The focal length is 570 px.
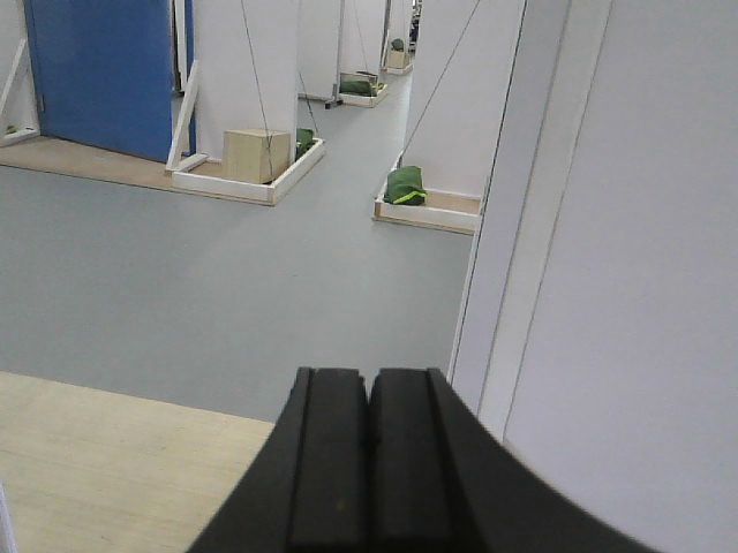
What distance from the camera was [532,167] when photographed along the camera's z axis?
1.675 ft

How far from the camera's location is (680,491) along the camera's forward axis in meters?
0.597

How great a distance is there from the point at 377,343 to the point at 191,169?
192.9 centimetres

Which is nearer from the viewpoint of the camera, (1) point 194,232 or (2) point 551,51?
(2) point 551,51

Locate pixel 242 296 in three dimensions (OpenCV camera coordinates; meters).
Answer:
(-0.444, 0.139, 2.039)

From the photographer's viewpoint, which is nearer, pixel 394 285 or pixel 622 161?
pixel 622 161

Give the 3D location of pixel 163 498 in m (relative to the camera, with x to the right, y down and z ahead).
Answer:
(-0.433, 0.512, 1.224)

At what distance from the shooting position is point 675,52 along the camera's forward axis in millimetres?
449

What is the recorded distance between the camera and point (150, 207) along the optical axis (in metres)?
2.737

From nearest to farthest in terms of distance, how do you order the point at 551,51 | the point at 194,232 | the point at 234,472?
the point at 551,51 → the point at 234,472 → the point at 194,232

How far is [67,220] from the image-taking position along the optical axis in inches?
98.86

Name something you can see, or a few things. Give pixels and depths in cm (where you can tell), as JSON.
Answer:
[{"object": "blue door", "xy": [105, 69]}, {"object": "white jamb", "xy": [519, 230], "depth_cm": 53.4}]

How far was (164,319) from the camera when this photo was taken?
1.850m

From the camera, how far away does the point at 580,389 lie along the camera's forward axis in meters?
0.579

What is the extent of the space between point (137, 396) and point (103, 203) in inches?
59.73

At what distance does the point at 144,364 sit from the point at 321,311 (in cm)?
60.7

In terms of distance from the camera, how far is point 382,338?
6.204 ft

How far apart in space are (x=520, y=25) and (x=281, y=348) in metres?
1.450
